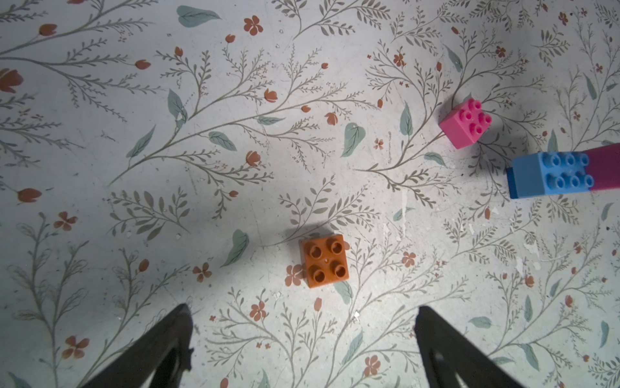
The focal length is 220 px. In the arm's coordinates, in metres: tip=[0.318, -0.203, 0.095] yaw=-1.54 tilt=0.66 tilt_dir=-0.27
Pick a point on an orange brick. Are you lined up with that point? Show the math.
Orange brick: at (324, 261)
Going straight down, the gripper lands at: (287, 279)
Gap right in the image ≈ 0.024 m
Gap up in the image ≈ 0.015 m
Image right, in the arm's axes = (cos(yaw), sin(yaw)) = (cos(-1.54), sin(-1.54)) = (0.031, -1.000)
Image up, in the arm's axes = (-sin(yaw), cos(yaw)) = (1.000, 0.031)
Move = gap right × image right + gap up × image up = 0.024 × (0.031, -1.000) + 0.015 × (1.000, 0.031) = (0.016, -0.024) m
New position = tip + move = (0.318, -0.203) + (0.016, -0.024) = (0.334, -0.227) m
Length of the move = √(0.016² + (-0.024)²) = 0.029 m
Lined up (within 0.02 m)? 0.029 ≥ 0.02, so no
